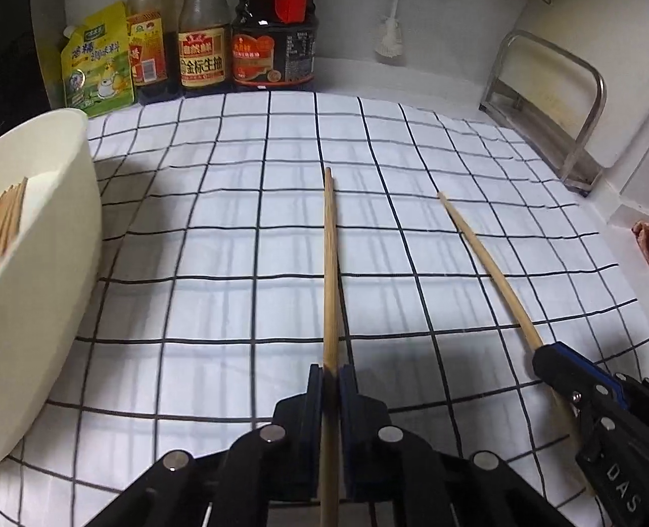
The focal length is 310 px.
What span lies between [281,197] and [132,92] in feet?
1.10

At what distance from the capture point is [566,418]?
4.73 inches

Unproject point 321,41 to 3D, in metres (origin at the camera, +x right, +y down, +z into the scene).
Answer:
(-0.006, -0.311, 0.351)

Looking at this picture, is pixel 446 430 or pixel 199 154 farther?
pixel 199 154

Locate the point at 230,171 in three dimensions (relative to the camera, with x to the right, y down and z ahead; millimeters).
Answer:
(-73, -73, 228)

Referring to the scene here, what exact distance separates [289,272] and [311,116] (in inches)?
7.36

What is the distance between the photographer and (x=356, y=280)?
172mm

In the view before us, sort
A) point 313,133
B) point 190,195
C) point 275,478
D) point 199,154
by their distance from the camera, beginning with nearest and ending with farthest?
point 275,478 → point 190,195 → point 199,154 → point 313,133

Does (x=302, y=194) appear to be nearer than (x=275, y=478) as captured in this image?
No

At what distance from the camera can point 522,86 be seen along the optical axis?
1.066 ft

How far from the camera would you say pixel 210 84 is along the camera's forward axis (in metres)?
0.32

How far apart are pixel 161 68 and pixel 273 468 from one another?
1.381 ft

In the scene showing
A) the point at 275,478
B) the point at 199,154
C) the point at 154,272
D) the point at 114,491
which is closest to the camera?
the point at 275,478

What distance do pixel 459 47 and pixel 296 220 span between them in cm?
41.1

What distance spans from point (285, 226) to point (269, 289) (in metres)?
0.05

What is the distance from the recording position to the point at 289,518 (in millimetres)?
92

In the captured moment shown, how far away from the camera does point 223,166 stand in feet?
0.76

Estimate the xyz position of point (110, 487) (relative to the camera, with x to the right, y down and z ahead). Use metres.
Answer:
(-0.098, 0.096, 0.086)

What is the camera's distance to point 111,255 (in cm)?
16.7

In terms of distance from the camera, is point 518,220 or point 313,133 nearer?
point 518,220

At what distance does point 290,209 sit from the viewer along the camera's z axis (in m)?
0.20

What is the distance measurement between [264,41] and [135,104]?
216mm

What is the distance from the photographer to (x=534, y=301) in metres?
0.18
